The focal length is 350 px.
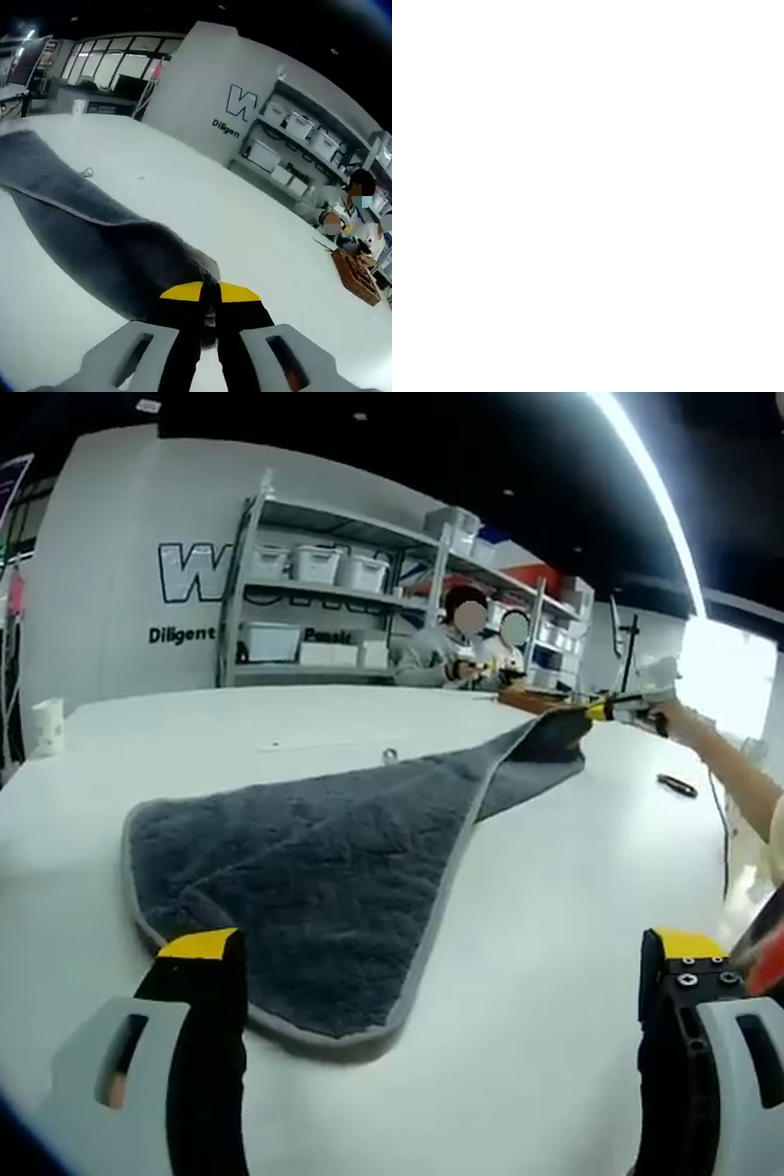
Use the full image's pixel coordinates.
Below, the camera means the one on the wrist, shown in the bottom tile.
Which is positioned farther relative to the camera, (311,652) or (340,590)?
(311,652)

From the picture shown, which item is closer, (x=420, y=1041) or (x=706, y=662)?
(x=420, y=1041)

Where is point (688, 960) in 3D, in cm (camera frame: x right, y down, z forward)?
(8.3, 5.2, 6.2)

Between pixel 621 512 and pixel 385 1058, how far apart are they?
4190 mm

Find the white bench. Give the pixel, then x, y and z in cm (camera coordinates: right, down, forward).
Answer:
(564, 884), at (15.2, 9.1, 27.3)

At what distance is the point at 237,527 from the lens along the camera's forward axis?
190.1 cm

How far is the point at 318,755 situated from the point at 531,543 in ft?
15.666

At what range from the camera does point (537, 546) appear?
3579 mm

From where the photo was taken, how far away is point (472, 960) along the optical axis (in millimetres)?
193

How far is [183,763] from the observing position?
41.2cm

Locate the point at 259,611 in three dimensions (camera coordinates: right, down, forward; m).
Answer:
(-1.072, -1.312, 2.315)

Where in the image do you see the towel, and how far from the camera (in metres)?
(318, 884), 0.229 metres

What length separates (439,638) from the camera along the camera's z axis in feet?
5.545

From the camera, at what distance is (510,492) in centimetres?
235.5

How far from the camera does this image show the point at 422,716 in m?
0.861

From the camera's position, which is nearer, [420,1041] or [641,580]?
[420,1041]

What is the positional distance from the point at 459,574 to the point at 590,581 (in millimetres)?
2972

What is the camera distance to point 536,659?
14.427 feet

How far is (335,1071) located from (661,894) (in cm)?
32.6
